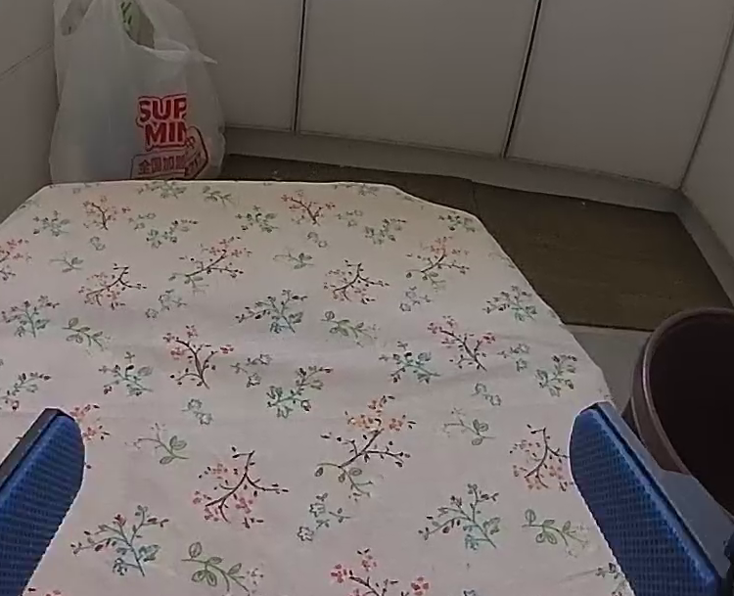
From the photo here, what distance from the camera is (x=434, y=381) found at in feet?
1.427

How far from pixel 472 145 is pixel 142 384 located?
874 mm

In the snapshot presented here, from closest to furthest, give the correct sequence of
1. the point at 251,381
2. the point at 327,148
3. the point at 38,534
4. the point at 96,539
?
the point at 38,534 < the point at 96,539 < the point at 251,381 < the point at 327,148

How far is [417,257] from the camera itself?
555mm

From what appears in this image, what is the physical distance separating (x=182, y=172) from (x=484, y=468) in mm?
755

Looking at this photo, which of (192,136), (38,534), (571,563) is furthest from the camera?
(192,136)

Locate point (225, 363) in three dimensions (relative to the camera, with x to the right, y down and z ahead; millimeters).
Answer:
(-101, 48, 425)

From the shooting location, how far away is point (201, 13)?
948 mm

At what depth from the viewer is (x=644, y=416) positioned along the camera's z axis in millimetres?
394

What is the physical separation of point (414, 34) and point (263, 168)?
1.267 ft

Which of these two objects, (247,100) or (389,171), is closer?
(247,100)

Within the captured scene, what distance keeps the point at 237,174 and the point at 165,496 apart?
85.9 centimetres

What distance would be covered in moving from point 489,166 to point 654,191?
1.231ft

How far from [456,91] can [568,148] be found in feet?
0.836

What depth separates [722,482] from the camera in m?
0.564

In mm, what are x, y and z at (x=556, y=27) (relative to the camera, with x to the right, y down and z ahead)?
(343, -469, 955)

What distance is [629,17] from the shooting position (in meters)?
0.929

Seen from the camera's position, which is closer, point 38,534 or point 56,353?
point 38,534

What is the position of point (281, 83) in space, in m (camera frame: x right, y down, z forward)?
(-0.154, -0.388, 1.041)

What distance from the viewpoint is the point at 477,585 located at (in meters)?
0.318

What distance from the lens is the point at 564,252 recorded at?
105.7 cm

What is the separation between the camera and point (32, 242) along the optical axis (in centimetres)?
49.9

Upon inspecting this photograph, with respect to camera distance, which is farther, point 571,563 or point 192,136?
point 192,136
